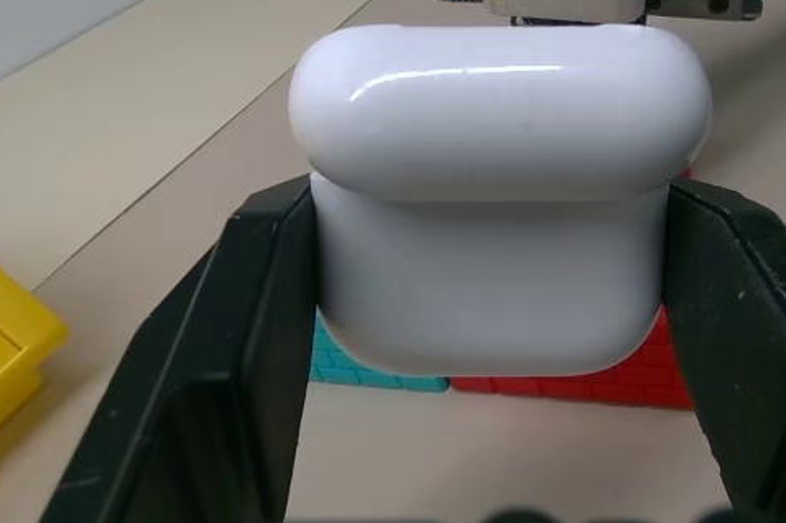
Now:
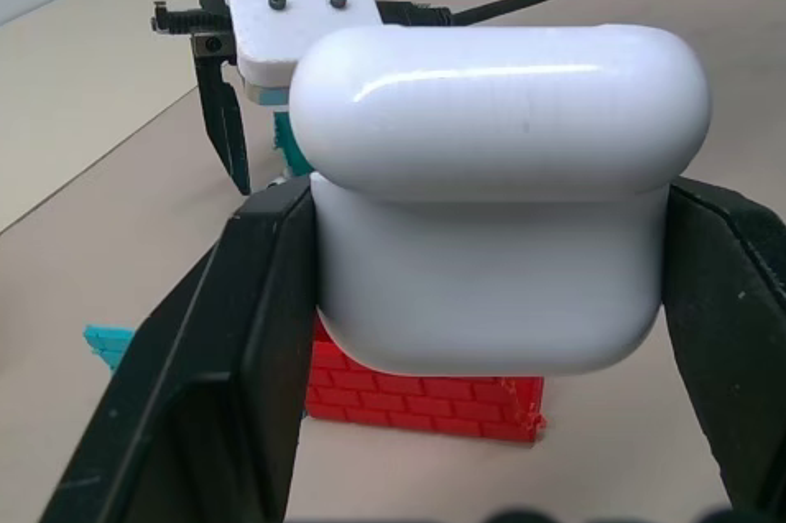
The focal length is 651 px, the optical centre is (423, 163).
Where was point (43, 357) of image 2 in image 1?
hidden
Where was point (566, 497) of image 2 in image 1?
hidden
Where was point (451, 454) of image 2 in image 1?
[613, 422]
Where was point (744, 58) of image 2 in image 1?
out of view
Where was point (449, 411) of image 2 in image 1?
[610, 377]
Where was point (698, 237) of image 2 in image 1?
on the gripper
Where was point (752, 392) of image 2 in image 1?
on the gripper
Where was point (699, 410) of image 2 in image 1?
on the gripper
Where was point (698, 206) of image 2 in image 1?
on the gripper
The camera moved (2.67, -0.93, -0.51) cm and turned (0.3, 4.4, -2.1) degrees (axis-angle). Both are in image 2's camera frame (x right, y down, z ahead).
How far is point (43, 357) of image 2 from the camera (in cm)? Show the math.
Match in image 1: hidden, so can't triangulate
Depth by eye ≈ 24.0 cm
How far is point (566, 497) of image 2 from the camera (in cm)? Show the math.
Match in image 1: hidden, so can't triangulate
Depth by eye ≈ 15.9 cm
